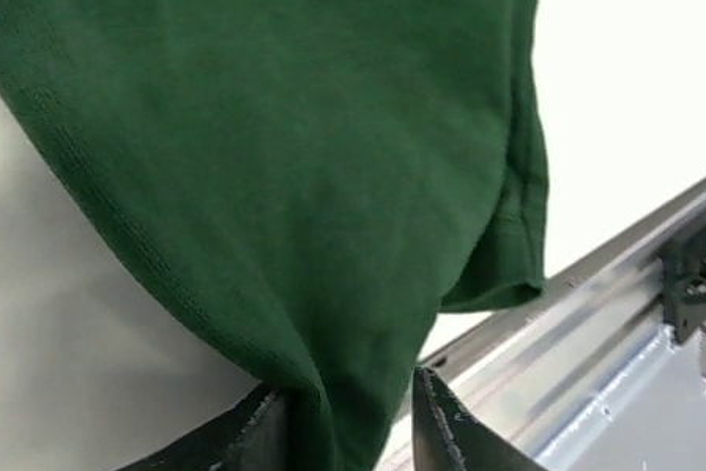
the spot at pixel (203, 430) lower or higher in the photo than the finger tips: lower
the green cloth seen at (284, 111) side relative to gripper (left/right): left
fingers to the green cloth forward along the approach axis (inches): 2.0
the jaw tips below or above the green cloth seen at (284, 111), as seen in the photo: below
